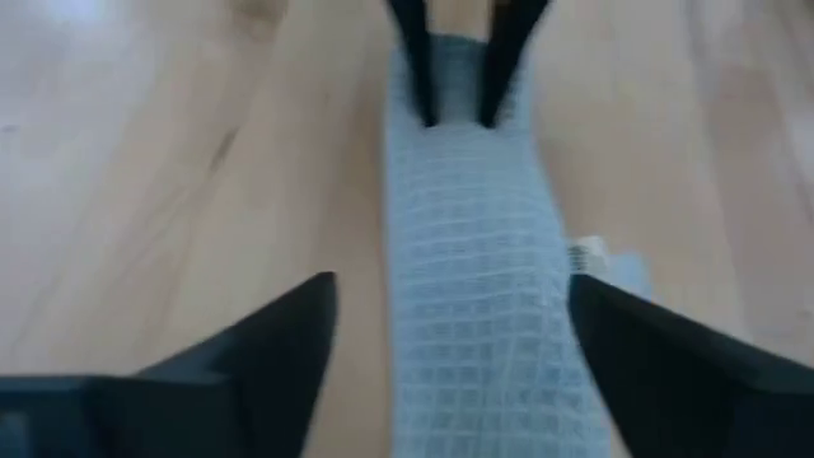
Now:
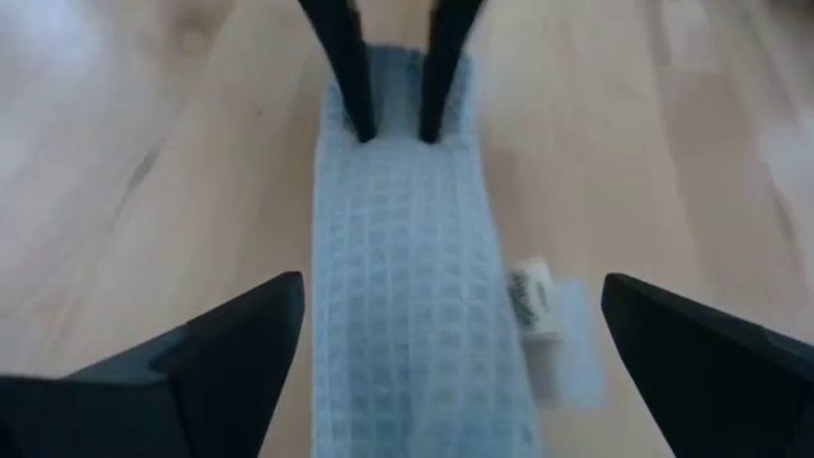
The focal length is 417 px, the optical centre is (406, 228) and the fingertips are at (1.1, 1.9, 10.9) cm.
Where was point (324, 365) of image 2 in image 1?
[408, 342]
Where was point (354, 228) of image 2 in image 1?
[424, 206]
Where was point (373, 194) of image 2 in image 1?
[440, 174]
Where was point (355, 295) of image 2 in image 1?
[436, 271]
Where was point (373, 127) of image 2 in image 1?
[436, 112]
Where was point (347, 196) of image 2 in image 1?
[417, 177]
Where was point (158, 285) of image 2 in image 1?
[244, 263]
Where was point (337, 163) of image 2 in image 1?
[405, 146]
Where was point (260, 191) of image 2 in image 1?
[331, 174]
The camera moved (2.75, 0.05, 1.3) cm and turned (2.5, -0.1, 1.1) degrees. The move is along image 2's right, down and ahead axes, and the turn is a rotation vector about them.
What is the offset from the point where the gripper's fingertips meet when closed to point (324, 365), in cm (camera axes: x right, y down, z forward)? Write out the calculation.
Same point in image 1: (408, 342)
Lens distortion: small
With the camera's turn undone = (408, 342) rotated by (-2.5, 0.1, -1.1) degrees = (411, 362)
Parallax in x = 411 - 324 = 87 px
Pixels from centre = 411 - 406 = 5 px
Depth = (focal length * move right - pixels from centre * move ahead) / parallax = (417 * 2.75 - 5 * 1.3) / 87 = (1146.75 - 6.5) / 87 = 1140.25 / 87 = 13.1 cm
Right of the camera = (x - centre x) * depth / focal length = (324 - 406) * 13.1 / 417 = -2.6 cm
Down from the camera = (y - centre y) * depth / focal length = (365 - 228) * 13.1 / 417 = 4.3 cm
Offset = (right, down, depth) - fingertips = (-2.6, 4.3, 13.1) - (1.1, 1.9, 10.9) = (-3.7, 2.4, 2.2) cm
Between the fingers? no
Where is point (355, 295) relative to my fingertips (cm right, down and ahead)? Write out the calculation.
Same point in image 1: (436, 271)
Lens distortion: small
With the camera's turn undone = (436, 271) rotated by (-2.5, 0.1, -1.1) degrees = (438, 289)
Parallax in x = 438 - 355 = 83 px
Pixels from centre = 438 - 406 = 32 px
Depth = (focal length * move right - pixels from centre * move ahead) / parallax = (417 * 2.75 - 32 * 1.3) / 83 = (1146.75 - 41.6) / 83 = 1105.15 / 83 = 13.3 cm
Right of the camera = (x - centre x) * depth / focal length = (355 - 406) * 13.3 / 417 = -1.6 cm
Down from the camera = (y - centre y) * depth / focal length = (295 - 228) * 13.3 / 417 = 2.1 cm
Offset = (right, down, depth) - fingertips = (-1.6, 2.1, 13.3) - (1.1, 1.9, 10.9) = (-2.7, 0.2, 2.4) cm
Between the fingers? no
